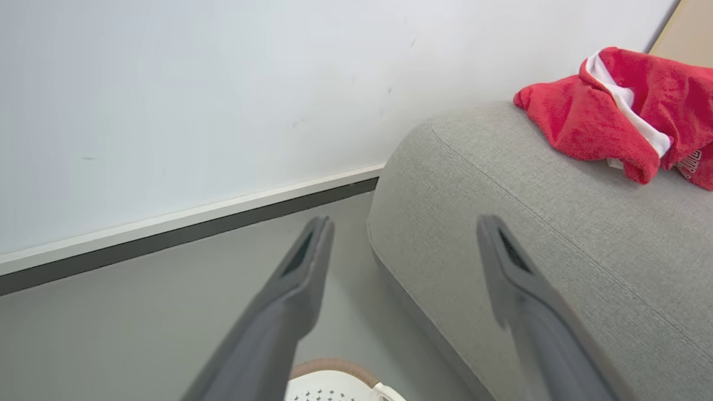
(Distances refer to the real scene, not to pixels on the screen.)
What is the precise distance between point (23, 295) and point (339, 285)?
461mm

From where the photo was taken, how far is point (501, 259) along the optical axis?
83 millimetres

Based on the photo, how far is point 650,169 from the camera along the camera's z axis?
0.347 meters

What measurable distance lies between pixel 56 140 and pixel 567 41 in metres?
1.147

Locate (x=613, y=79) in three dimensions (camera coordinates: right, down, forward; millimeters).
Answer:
(313, -149, 398)

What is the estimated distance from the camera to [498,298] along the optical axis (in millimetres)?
84

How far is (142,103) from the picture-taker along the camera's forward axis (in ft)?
1.614

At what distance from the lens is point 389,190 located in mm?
517

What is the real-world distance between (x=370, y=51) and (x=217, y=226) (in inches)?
16.58

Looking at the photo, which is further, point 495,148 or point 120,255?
point 120,255

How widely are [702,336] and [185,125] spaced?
64.6cm

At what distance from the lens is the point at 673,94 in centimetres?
33.3

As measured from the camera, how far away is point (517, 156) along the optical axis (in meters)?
0.410

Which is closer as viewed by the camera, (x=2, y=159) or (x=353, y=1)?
(x=2, y=159)

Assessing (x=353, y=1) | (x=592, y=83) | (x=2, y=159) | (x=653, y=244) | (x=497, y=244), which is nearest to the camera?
(x=497, y=244)

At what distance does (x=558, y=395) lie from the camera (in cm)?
5.6

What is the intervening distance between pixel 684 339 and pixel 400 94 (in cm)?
60.8

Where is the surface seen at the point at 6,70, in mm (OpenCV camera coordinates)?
(-370, -138, 398)

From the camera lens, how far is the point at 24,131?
0.441 metres

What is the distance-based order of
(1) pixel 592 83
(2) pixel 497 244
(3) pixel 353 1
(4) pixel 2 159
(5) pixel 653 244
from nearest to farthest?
(2) pixel 497 244
(5) pixel 653 244
(1) pixel 592 83
(4) pixel 2 159
(3) pixel 353 1

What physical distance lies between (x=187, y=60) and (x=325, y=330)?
17.18 inches

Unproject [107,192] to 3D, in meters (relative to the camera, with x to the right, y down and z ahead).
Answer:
(-0.354, -0.011, 0.542)

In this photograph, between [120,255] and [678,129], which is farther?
[120,255]
